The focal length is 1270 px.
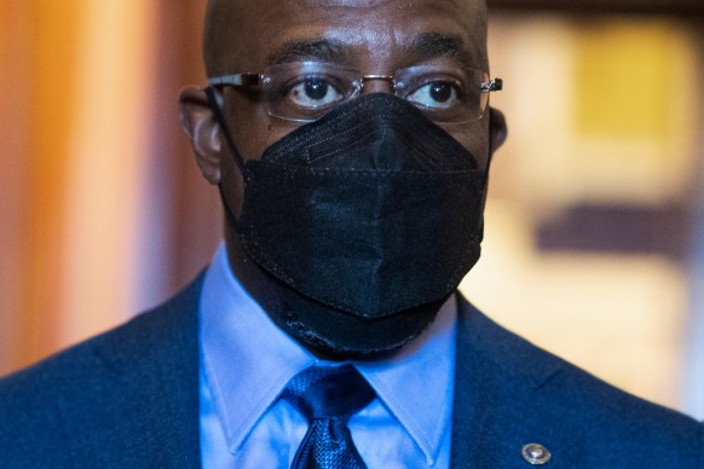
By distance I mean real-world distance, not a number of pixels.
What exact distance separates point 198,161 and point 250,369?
1.26 ft

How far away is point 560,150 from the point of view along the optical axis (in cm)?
525

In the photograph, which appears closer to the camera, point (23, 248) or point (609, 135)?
point (23, 248)

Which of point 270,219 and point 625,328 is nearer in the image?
point 270,219

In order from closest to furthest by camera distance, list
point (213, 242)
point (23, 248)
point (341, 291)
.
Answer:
point (341, 291), point (23, 248), point (213, 242)

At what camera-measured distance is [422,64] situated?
174cm

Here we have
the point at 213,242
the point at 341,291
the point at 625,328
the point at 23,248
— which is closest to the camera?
the point at 341,291

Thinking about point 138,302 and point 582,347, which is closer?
point 138,302

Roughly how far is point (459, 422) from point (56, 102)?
2.03 metres

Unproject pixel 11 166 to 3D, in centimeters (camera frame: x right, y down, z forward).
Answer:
(-87, -17, 326)

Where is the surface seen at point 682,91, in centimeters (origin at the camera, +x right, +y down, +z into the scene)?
(126, -55, 480)

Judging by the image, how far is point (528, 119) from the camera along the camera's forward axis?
5.27 metres

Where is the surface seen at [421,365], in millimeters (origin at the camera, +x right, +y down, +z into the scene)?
(99, 186, 1793)

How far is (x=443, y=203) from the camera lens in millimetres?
1674

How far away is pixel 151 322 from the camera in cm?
186

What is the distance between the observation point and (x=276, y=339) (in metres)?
1.76

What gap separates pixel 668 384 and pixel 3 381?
11.4 ft

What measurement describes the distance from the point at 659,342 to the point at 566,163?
0.83 metres

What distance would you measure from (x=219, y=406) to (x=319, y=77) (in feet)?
1.55

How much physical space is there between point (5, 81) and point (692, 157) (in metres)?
2.61

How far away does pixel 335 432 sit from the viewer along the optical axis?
1670 millimetres

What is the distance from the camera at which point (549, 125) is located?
5267 millimetres

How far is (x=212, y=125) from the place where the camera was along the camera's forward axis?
194cm
